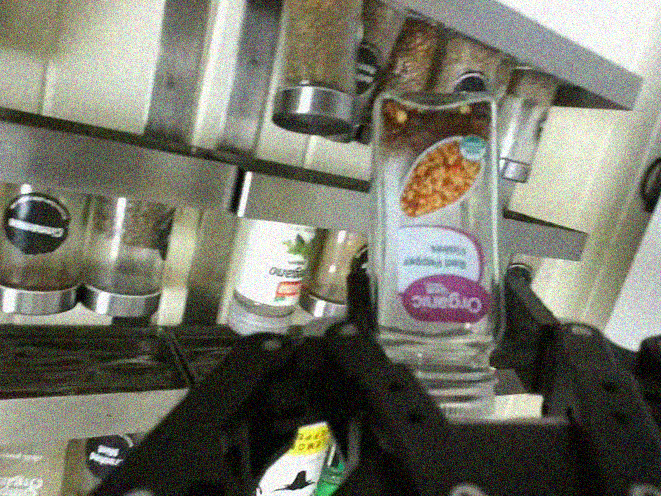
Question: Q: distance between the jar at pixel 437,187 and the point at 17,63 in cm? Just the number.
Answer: 24.2

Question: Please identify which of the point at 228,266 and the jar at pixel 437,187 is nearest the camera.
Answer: jar at pixel 437,187

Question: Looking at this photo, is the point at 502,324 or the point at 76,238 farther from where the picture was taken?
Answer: point at 76,238

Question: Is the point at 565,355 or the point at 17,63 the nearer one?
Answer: point at 565,355

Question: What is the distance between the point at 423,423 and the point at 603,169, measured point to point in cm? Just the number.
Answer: 52.9

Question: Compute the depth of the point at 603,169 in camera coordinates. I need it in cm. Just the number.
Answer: 52.6

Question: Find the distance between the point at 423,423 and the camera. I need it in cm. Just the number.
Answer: 8.6

